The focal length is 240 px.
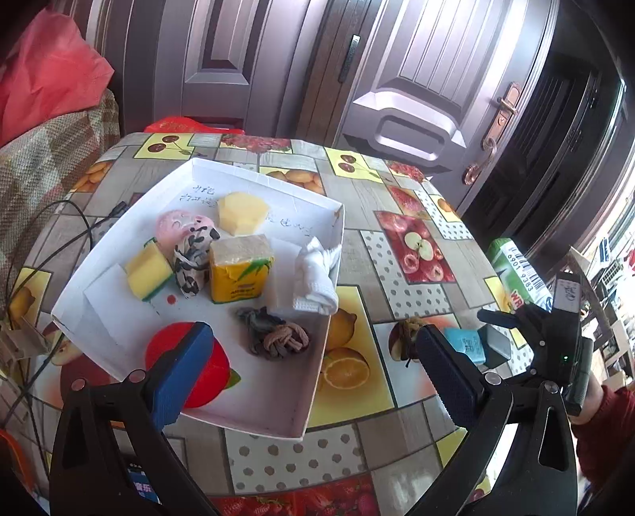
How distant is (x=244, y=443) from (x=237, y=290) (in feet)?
0.465

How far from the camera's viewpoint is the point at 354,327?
0.267 m

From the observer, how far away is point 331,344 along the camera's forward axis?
247 millimetres

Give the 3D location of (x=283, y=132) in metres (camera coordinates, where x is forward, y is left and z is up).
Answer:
(0.701, 0.100, 0.406)

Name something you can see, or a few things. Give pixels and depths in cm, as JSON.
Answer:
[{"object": "knotted brown cloth", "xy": [277, 337], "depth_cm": 19.5}, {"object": "white box lid", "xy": [131, 222], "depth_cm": 23.3}, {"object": "red plush fruit", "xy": [222, 369], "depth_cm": 16.3}, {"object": "yellow tissue pack", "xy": [240, 270], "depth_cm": 19.4}, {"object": "yellow-green sponge", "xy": [148, 272], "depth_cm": 17.6}, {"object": "yellow sponge", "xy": [242, 212], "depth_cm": 29.6}]

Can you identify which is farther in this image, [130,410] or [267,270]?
[267,270]

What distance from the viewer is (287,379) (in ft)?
0.673

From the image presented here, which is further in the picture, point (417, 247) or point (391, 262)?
point (417, 247)

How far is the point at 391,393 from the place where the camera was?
222 mm

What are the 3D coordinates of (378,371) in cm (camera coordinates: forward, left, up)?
(23.7, -6.8, -12.0)

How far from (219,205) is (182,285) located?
0.123 metres

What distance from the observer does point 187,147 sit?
1.340ft

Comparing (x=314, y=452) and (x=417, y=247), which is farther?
(x=417, y=247)

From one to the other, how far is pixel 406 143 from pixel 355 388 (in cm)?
85.9

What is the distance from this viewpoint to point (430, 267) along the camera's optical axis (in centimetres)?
37.9

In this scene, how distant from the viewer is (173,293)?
224mm

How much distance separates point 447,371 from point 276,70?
2.587 ft

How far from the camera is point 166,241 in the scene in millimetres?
222
